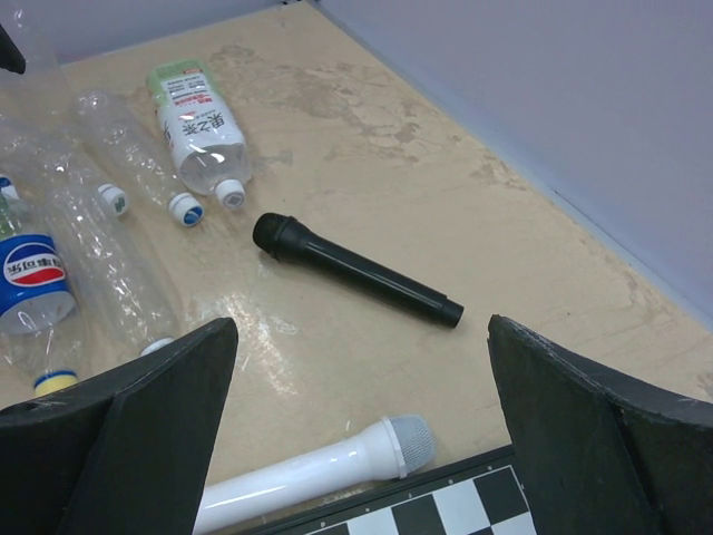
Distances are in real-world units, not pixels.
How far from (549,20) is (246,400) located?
20.50 inches

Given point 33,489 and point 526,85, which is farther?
point 526,85

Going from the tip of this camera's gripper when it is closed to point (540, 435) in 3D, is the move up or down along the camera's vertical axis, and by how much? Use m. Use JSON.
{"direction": "down", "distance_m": 0.022}

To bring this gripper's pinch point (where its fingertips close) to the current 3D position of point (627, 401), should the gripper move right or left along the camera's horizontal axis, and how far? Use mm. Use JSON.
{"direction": "right", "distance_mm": 48}

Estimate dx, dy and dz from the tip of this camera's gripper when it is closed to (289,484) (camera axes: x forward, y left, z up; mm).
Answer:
(186, 57, -144)

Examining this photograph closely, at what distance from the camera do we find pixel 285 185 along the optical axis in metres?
0.55

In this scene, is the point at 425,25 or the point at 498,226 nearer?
the point at 498,226

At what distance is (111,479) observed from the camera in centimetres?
7.7

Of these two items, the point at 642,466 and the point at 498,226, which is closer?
the point at 642,466

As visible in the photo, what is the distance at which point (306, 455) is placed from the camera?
352mm

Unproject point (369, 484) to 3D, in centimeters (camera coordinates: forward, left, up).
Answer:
(35.6, -0.3, -17.1)

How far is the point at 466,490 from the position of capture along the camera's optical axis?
351 mm

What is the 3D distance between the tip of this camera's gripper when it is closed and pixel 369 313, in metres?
0.31

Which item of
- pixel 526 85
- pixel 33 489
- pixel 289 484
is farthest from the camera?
pixel 526 85

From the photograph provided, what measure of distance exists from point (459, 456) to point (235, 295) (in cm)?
26.9

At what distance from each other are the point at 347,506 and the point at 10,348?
1.057ft

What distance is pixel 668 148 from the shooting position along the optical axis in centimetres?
45.4

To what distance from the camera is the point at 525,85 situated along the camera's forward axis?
55.6 centimetres

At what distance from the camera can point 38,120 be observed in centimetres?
58.2

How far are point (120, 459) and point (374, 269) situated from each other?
377 millimetres

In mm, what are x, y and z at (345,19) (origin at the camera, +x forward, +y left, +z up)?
(778, 35, 456)

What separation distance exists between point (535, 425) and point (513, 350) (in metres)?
0.02

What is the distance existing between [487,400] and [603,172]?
319 mm

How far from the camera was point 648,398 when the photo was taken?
0.260 feet

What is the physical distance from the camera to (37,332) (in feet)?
1.24

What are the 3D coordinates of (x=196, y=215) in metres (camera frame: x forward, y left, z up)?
(0.492, 0.190, 0.066)

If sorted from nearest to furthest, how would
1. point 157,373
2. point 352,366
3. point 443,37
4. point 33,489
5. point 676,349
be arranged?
point 33,489 < point 157,373 < point 352,366 < point 676,349 < point 443,37
